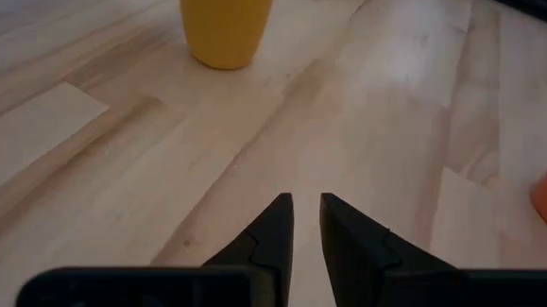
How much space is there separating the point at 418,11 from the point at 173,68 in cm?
34.5

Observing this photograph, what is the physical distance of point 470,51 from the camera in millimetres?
371

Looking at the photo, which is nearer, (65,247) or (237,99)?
(65,247)

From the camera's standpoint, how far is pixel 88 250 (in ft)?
0.516

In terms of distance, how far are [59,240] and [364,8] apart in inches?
15.54

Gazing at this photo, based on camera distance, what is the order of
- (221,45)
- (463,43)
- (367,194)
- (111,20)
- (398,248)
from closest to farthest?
(398,248)
(367,194)
(221,45)
(111,20)
(463,43)

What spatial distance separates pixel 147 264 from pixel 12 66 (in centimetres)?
18.2

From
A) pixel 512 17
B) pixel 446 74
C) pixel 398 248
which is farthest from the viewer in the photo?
pixel 512 17

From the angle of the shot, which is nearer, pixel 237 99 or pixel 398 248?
pixel 398 248

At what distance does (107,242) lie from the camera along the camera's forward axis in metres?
0.161

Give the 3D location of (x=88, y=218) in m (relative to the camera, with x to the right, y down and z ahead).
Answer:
(-0.101, 0.035, 0.167)

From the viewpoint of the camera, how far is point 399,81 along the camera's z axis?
30.3 cm

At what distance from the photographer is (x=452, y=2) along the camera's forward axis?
17.99 inches

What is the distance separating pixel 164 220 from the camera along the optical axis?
0.174m

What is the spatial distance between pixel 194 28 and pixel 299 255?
0.598 feet

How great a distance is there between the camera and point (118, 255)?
0.159m

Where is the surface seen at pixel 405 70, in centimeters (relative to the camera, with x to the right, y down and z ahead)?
(14.0, -8.8, 31.8)

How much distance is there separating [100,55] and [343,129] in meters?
0.203

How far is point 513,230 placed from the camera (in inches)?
8.60

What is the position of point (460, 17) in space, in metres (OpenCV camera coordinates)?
(0.268, -0.195, 0.428)

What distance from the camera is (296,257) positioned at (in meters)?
0.176

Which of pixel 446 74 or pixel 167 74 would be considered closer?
pixel 167 74

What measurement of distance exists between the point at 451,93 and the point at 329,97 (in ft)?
0.459
